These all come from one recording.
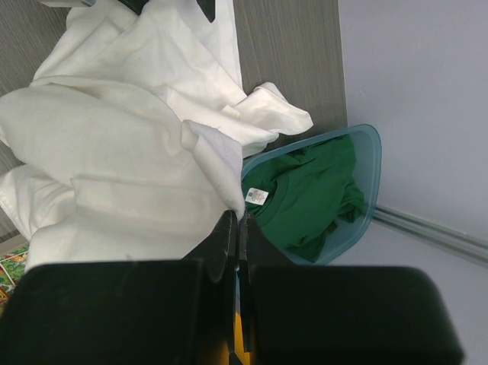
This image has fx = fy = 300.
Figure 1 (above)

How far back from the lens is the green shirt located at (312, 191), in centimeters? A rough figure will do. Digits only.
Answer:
53
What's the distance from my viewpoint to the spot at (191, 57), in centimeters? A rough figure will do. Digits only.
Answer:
36
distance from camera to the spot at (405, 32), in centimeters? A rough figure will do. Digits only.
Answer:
45
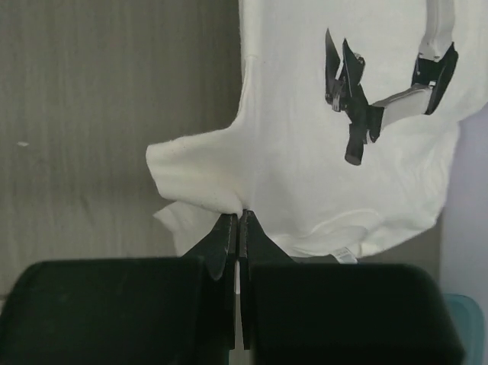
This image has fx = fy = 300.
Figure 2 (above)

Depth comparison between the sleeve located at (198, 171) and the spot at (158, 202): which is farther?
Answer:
spot at (158, 202)
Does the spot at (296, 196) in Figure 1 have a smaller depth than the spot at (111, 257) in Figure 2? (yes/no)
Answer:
No
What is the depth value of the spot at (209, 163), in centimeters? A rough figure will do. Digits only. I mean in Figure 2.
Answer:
15
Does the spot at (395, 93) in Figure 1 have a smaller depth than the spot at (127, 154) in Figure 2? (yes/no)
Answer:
No
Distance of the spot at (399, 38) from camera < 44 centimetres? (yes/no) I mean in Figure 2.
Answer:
Yes
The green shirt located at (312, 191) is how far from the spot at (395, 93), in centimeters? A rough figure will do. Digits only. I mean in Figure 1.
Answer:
22
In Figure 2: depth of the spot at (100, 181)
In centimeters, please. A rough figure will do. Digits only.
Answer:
32
